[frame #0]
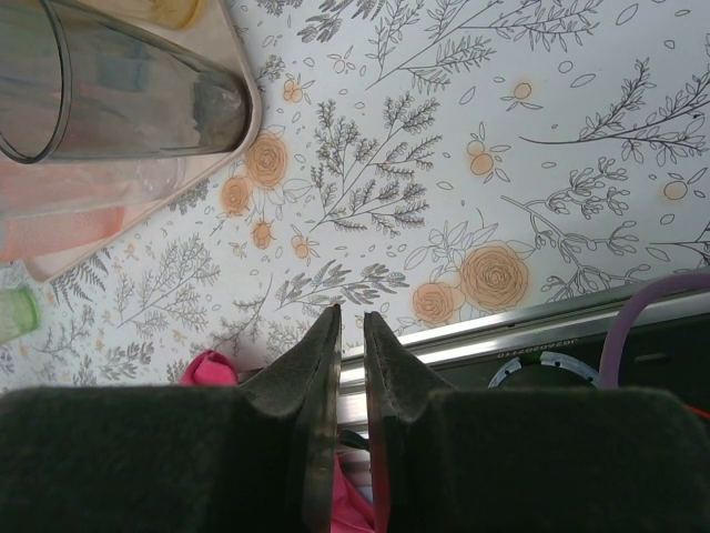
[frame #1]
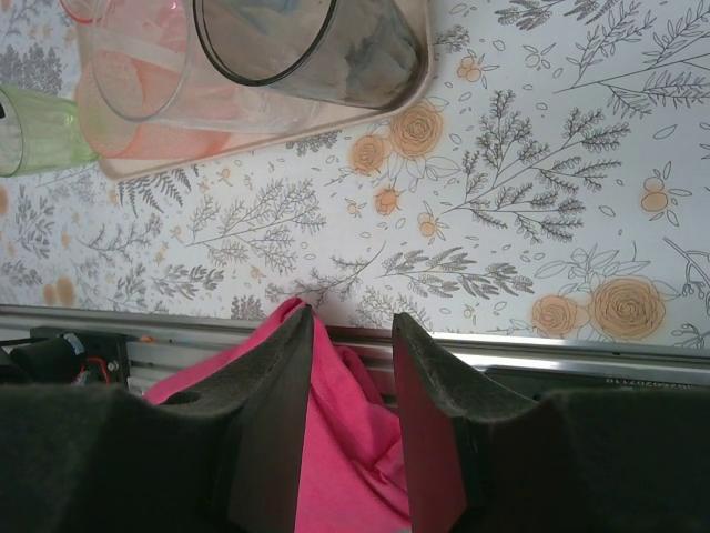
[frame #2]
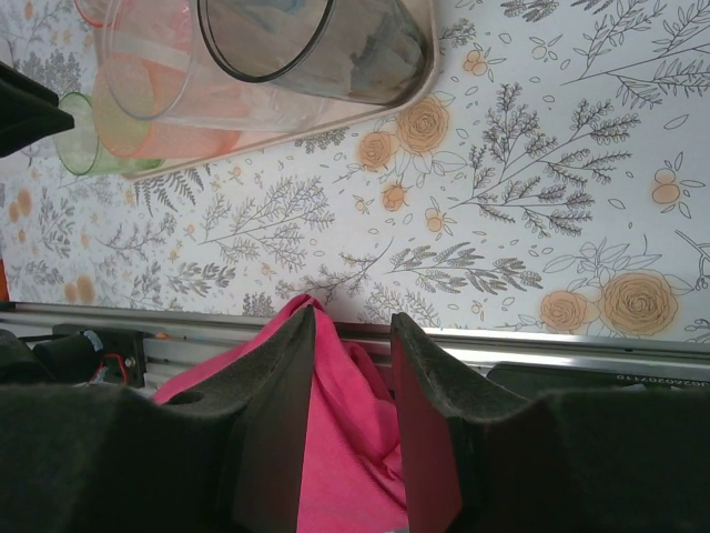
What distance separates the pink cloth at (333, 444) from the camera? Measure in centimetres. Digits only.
31.7
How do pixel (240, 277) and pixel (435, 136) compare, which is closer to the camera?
pixel (435, 136)
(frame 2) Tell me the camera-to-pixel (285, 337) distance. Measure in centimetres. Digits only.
11.4
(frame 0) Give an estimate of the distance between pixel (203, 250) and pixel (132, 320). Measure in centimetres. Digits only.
13.3
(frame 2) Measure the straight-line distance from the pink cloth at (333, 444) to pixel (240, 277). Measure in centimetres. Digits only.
18.6
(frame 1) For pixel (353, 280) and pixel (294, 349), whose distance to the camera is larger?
pixel (353, 280)
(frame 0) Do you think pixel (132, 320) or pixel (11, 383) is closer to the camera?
pixel (132, 320)
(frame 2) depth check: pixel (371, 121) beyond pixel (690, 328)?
Yes
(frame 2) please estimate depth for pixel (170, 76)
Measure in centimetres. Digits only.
26.7
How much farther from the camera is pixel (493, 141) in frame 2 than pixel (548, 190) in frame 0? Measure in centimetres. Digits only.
5.6
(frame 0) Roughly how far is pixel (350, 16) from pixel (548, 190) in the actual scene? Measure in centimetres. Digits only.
16.2
